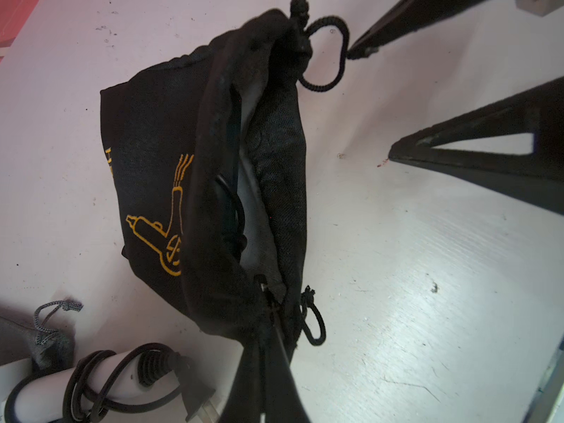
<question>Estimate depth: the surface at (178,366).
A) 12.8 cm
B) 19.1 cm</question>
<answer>B</answer>
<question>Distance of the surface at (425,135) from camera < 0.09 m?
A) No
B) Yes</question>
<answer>A</answer>
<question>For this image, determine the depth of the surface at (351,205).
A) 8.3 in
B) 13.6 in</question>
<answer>A</answer>
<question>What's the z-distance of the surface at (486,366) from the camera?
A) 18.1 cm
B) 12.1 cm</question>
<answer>A</answer>
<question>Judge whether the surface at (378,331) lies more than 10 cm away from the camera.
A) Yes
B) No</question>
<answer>A</answer>
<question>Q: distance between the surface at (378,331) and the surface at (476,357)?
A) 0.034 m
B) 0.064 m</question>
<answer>B</answer>
